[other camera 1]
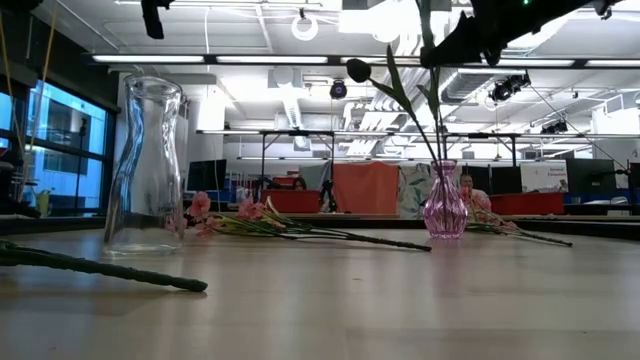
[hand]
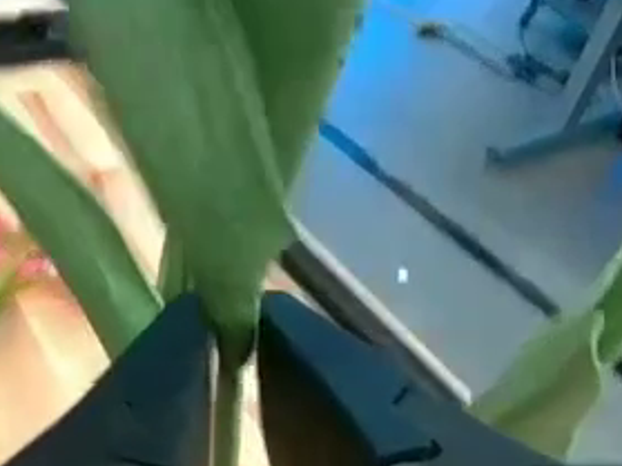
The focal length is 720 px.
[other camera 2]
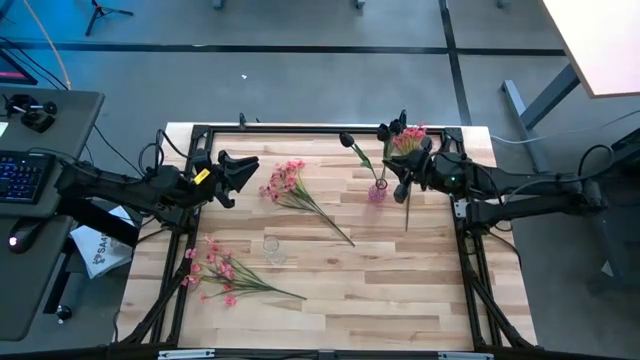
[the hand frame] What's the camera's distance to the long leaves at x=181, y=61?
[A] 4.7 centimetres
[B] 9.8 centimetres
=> [B] 9.8 centimetres
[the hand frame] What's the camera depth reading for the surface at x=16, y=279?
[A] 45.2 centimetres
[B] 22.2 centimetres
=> [A] 45.2 centimetres
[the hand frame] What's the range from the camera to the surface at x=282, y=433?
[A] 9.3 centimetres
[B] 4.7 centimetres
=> [A] 9.3 centimetres
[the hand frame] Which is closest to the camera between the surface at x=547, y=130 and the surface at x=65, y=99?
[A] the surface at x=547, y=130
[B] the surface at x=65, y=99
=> [B] the surface at x=65, y=99
